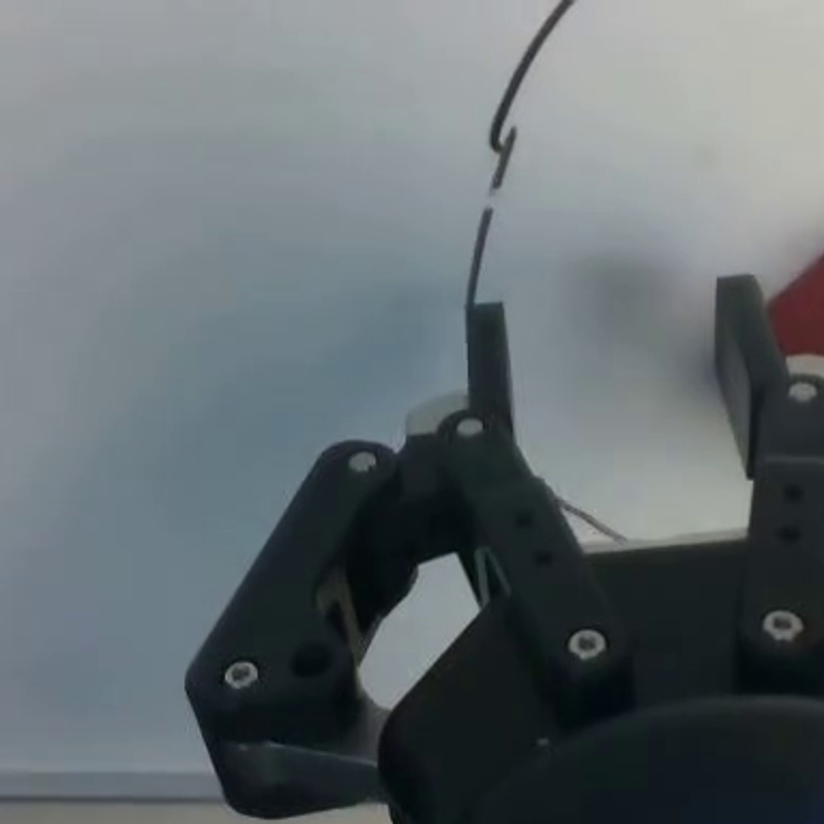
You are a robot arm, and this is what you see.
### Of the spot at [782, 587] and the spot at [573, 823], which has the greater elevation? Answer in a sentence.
The spot at [573, 823] is higher.

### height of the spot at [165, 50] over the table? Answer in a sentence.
It's 0.0 in up.

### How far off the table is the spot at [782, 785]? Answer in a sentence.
It's 7.1 in up.

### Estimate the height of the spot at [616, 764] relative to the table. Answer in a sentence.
It's 6.9 in up.

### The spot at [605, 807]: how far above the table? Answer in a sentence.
Its height is 7.1 in.

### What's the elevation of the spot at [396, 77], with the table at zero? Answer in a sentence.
It's 0.0 in up.

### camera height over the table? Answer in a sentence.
It's 9.6 in up.

